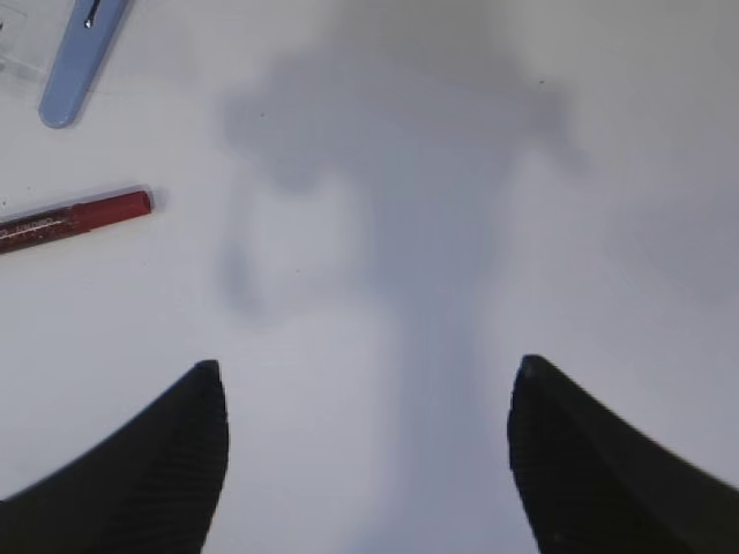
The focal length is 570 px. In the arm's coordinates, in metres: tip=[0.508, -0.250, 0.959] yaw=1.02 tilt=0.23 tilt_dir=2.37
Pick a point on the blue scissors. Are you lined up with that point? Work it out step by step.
Blue scissors: pixel (96, 17)
Going straight down, the gripper lands at: (342, 239)
Offset right in the image ≈ -0.110 m
Offset up in the image ≈ 0.103 m
Image right, in the arm's axes = (cos(yaw), sin(yaw)) = (cos(1.02), sin(1.02)) = (0.523, 0.852)
Image up, in the arm's axes = (-sin(yaw), cos(yaw)) = (-0.852, 0.523)
Move = offset right × image right + offset up × image up = -0.110 × (0.523, 0.852) + 0.103 × (-0.852, 0.523) = (-0.145, -0.040) m
Target = tip + move = (0.508, -0.250) + (-0.145, -0.040) = (0.363, -0.290) m
Distance to move = √((-0.145)² + (-0.040)²) = 0.150 m
Lined up (within 0.02 m)? 0.150 ≥ 0.02, so no
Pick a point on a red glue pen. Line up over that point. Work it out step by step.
Red glue pen: pixel (67, 222)
Going straight down, the gripper lands at: (342, 239)
Offset right in the image ≈ -0.126 m
Offset up in the image ≈ 0.012 m
Image right, in the arm's axes = (cos(yaw), sin(yaw)) = (cos(1.02), sin(1.02)) = (0.523, 0.852)
Image up, in the arm's axes = (-sin(yaw), cos(yaw)) = (-0.852, 0.523)
Move = offset right × image right + offset up × image up = -0.126 × (0.523, 0.852) + 0.012 × (-0.852, 0.523) = (-0.076, -0.101) m
Target = tip + move = (0.508, -0.250) + (-0.076, -0.101) = (0.432, -0.351) m
Distance to move = √((-0.076)² + (-0.101)²) = 0.126 m
Lined up before the move (within 0.02 m)? 0.126 ≥ 0.02, so no
